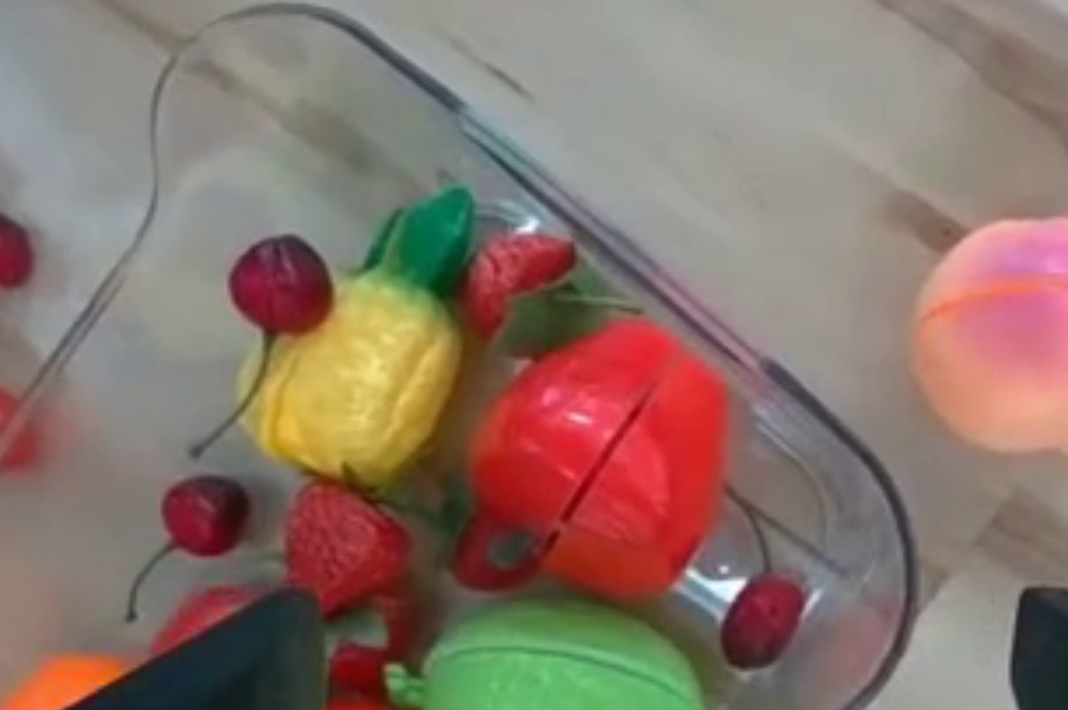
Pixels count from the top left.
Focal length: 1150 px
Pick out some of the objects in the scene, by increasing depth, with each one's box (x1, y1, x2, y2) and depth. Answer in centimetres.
1. red toy tomato: [455, 318, 728, 602]; 24.5 cm
2. red toy cherry: [189, 234, 333, 458]; 26.1 cm
3. yellow toy pineapple: [242, 185, 476, 486]; 26.9 cm
4. red toy strawberry: [284, 479, 413, 616]; 27.2 cm
5. red toy strawberry: [462, 234, 578, 339]; 27.5 cm
6. red toy cherry: [126, 476, 249, 623]; 30.6 cm

